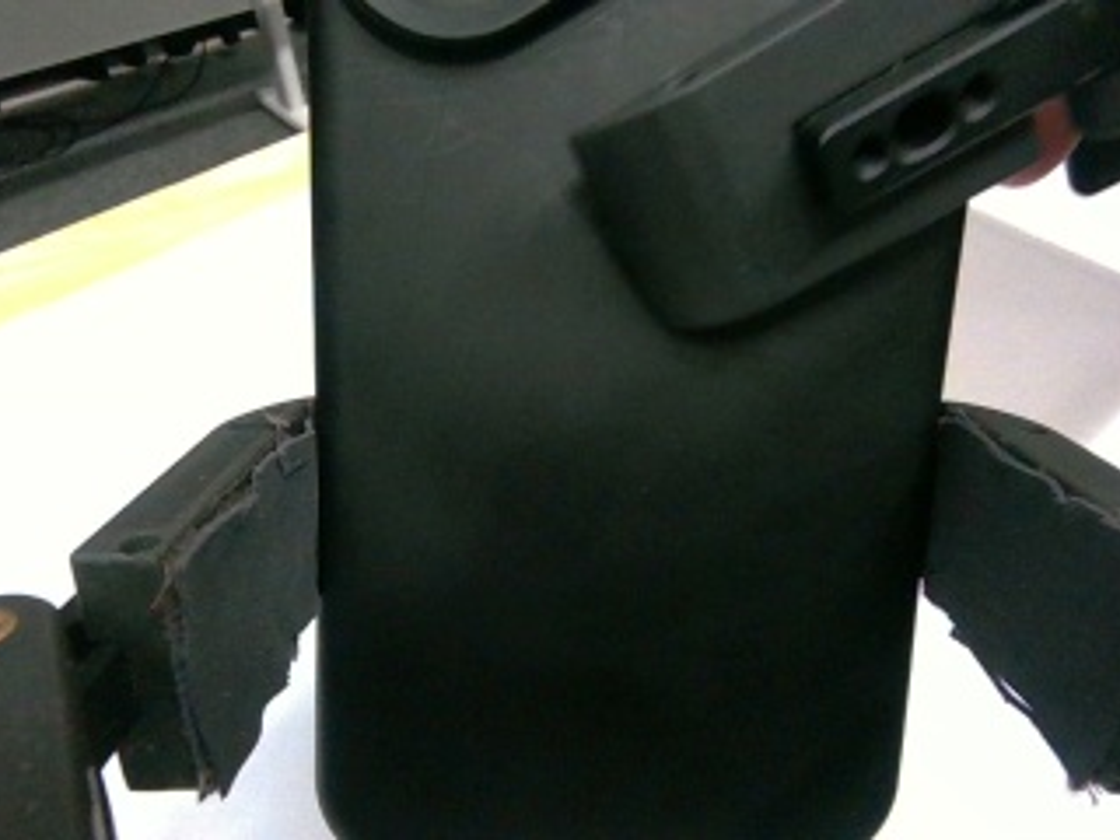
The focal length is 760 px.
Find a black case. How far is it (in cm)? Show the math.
Location: (628, 491)
Edges: (320, 418), (936, 418)
Span in pixels = 936 - 320 = 616 px
Actual span ~ 7.1 cm
Depth = focal length * actual span / span in pixels = 760 * 7.1 / 616 = 8.8 cm
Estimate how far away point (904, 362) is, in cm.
8.5
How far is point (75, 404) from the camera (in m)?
0.311
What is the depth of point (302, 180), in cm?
46.4
